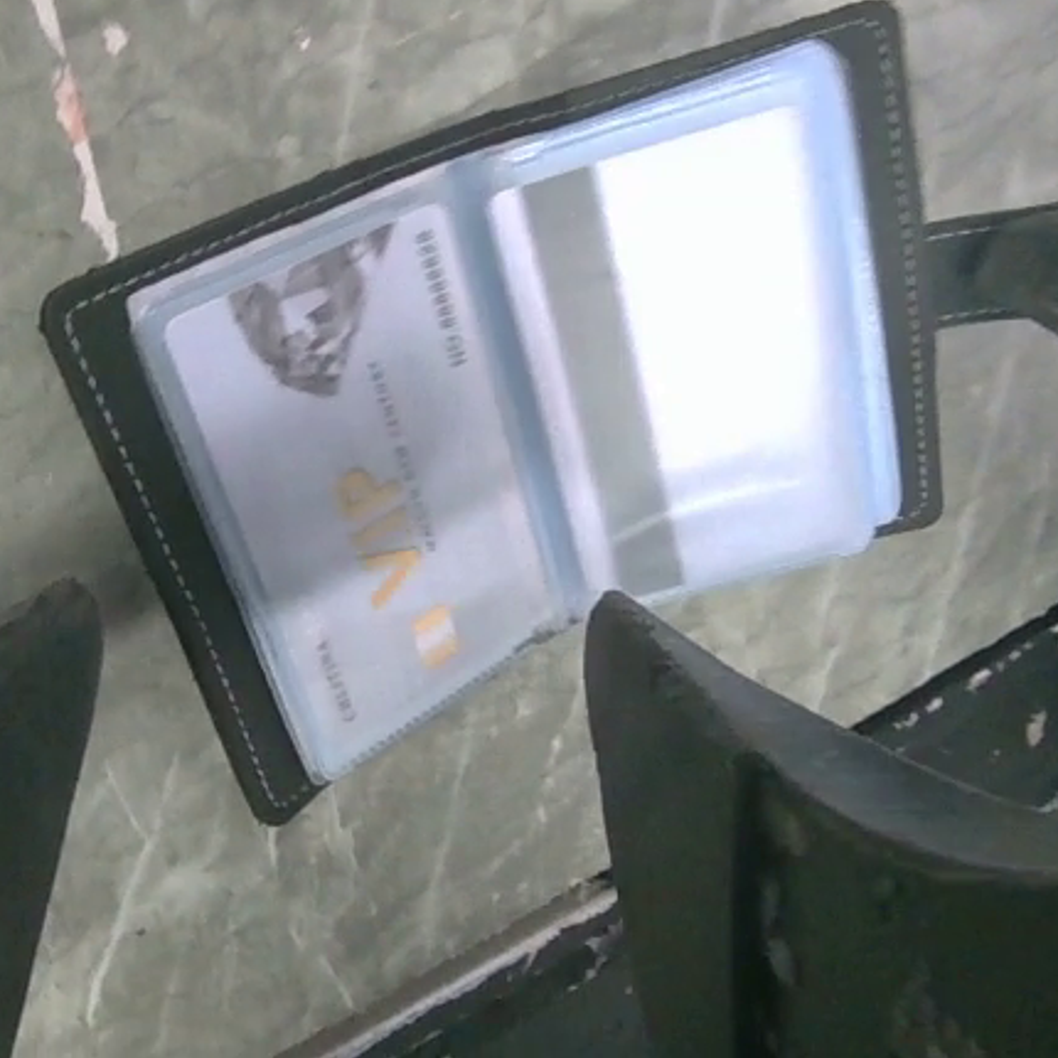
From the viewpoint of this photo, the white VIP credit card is 6.8 inches away.
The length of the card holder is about 5.7 inches.
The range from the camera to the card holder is 7.4 inches.
